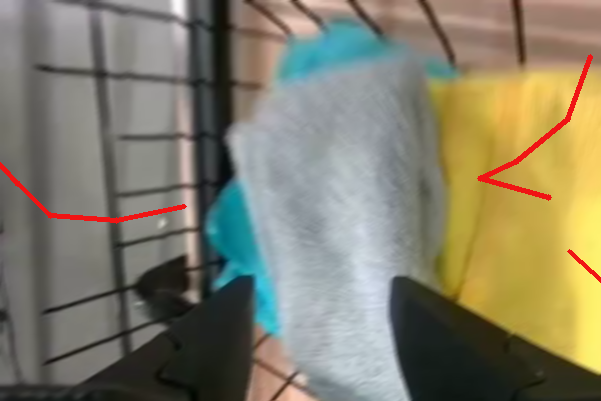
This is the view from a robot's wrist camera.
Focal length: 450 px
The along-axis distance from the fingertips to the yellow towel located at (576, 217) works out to 5.3 centimetres.
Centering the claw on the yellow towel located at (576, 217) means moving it 9.2 centimetres right and 0.2 centimetres up.
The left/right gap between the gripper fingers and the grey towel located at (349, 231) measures 1.2 centimetres right.
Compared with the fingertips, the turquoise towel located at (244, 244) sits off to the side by 3.3 centimetres left.
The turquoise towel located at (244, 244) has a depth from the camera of 22.7 centimetres.
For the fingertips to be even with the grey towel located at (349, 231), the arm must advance 6.0 centimetres.
